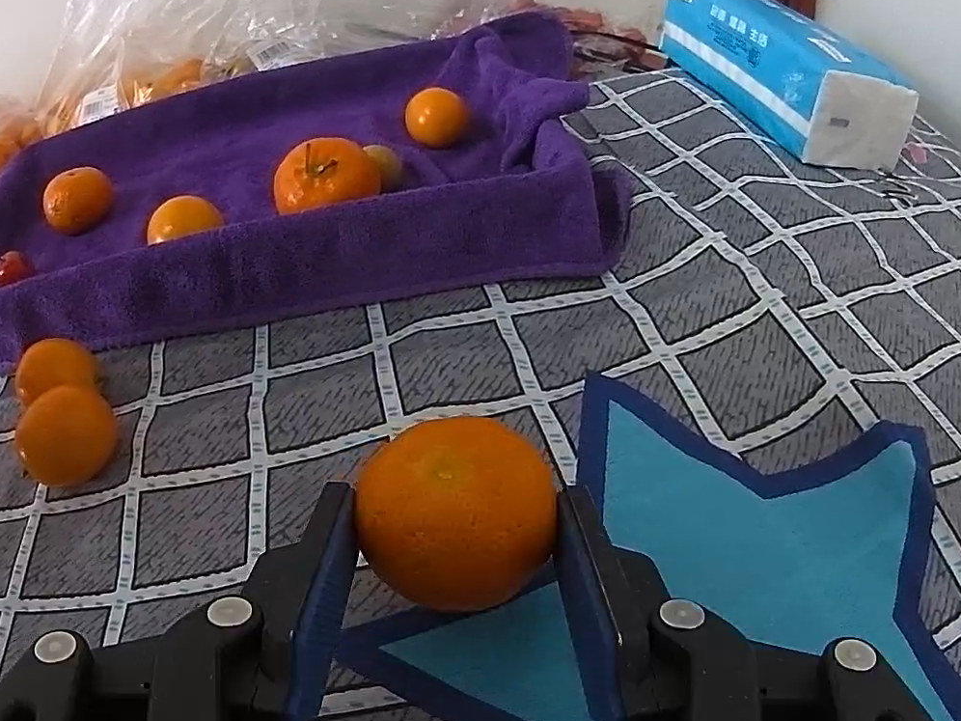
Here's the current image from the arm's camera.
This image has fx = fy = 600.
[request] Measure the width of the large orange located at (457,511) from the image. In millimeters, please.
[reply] 37 millimeters
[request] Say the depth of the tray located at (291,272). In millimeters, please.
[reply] 199 millimeters, roughly.
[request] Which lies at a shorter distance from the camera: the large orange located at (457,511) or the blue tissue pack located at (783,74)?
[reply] The large orange.
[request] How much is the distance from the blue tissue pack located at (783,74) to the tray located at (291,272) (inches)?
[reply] Around 9.9 inches.
